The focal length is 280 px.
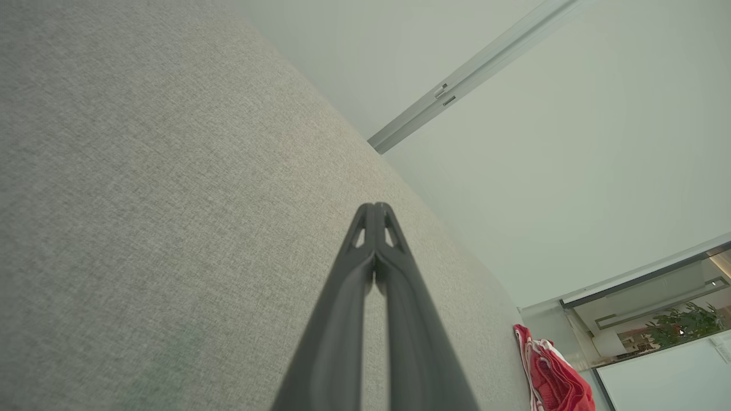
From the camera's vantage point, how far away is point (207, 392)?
13.9 cm

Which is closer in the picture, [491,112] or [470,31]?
[470,31]

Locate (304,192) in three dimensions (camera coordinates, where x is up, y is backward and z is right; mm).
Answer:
(4, -259, -55)

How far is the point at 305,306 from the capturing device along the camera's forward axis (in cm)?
20.2

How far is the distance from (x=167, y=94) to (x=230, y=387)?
0.200 metres

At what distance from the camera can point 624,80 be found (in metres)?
0.643

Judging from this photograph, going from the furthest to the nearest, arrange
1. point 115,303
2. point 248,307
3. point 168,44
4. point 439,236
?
point 439,236, point 168,44, point 248,307, point 115,303

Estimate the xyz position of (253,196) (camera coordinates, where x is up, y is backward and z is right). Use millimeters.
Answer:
(1, -213, -85)

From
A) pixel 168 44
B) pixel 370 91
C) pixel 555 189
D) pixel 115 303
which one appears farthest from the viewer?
pixel 555 189

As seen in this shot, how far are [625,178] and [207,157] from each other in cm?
106.6

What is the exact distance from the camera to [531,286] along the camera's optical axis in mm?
1114

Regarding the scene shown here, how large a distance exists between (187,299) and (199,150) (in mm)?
103

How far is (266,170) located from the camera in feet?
0.773

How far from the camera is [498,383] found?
1.210 feet

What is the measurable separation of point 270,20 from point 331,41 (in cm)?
14.6

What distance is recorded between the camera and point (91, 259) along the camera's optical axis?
12.8 cm

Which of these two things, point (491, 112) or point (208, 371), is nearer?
point (208, 371)

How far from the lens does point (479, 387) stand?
32.3cm

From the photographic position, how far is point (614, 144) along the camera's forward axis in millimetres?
740

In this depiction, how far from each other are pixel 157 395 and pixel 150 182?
11.3 centimetres

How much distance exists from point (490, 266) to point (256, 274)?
1069 mm

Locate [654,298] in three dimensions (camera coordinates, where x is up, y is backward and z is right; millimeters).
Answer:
(-1333, -3426, 3790)

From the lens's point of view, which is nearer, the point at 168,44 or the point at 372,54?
the point at 168,44
